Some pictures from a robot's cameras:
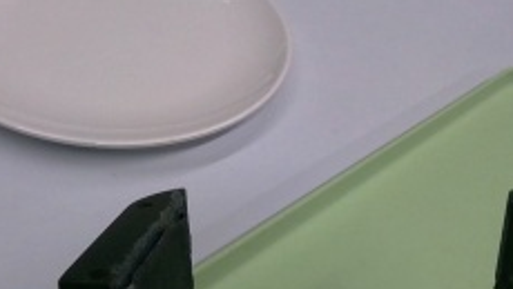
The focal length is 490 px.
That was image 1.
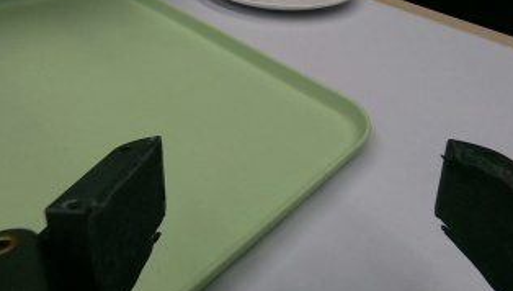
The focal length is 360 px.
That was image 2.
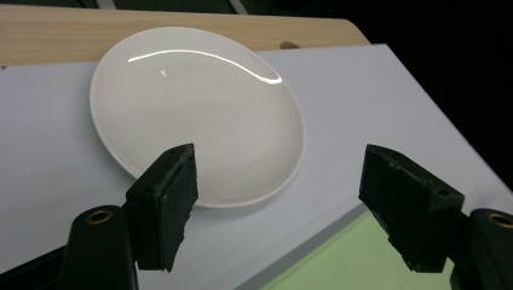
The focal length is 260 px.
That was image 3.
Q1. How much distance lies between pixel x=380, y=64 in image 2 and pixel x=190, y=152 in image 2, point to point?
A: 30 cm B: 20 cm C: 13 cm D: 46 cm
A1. B

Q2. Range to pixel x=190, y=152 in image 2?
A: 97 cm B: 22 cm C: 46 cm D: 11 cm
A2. B

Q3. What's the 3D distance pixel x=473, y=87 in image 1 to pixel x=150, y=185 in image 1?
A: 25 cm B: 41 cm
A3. A

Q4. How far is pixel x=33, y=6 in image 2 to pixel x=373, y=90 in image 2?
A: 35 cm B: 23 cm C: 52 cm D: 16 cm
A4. A

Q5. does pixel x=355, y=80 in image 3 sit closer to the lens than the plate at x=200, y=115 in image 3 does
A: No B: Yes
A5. A

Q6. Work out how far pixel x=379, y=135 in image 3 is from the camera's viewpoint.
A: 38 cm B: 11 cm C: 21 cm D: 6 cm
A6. A

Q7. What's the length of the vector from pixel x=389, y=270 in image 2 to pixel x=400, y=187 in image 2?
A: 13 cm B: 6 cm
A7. B

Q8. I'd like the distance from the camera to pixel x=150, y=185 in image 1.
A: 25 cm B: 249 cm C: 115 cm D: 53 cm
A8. A

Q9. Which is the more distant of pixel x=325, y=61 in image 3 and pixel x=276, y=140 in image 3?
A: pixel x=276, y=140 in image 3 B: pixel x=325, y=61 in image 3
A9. B

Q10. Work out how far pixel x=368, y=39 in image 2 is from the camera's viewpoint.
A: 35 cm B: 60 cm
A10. A

